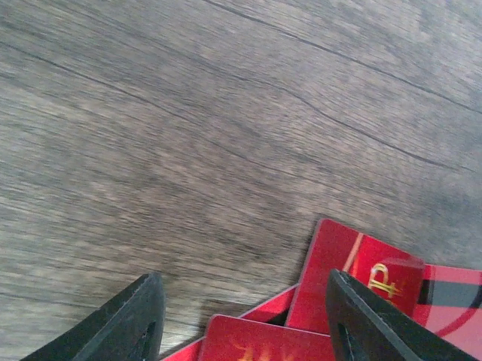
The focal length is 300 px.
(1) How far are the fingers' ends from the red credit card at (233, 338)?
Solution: 2.1 cm
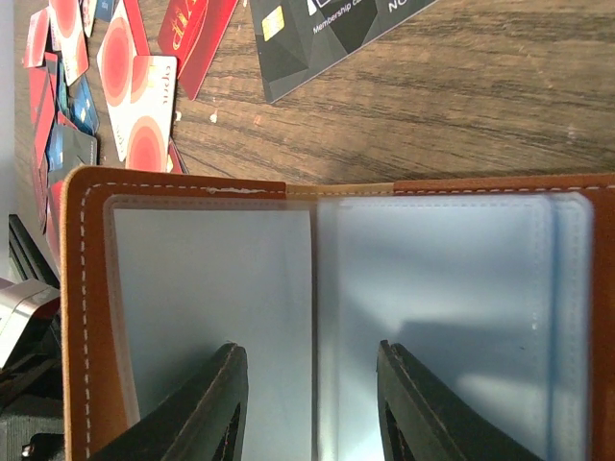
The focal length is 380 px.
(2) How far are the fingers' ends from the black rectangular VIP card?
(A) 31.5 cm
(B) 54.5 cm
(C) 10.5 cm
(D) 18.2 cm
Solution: (C)
